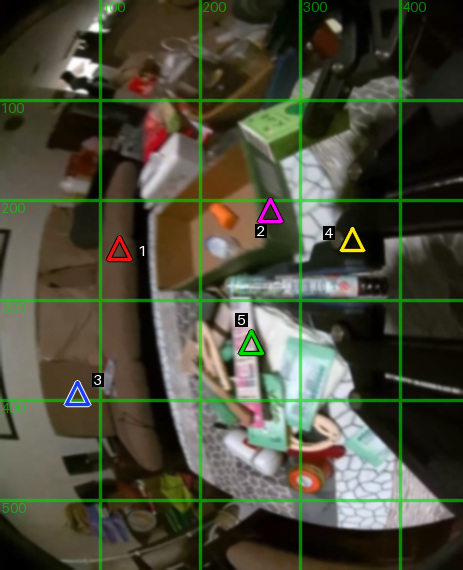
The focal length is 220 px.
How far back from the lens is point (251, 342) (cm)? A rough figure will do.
The camera is separated from point (251, 342) by 29 cm.
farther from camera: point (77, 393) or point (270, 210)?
Measured from the camera, the farther of point (77, 393) and point (270, 210) is point (77, 393).
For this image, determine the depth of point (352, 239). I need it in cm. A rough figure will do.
The camera's distance to point (352, 239) comes out to 7 cm.
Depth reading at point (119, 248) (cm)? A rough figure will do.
The estimated depth of point (119, 248) from the camera is 102 cm.
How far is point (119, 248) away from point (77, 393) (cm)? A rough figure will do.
Point (119, 248) and point (77, 393) are 101 cm apart.
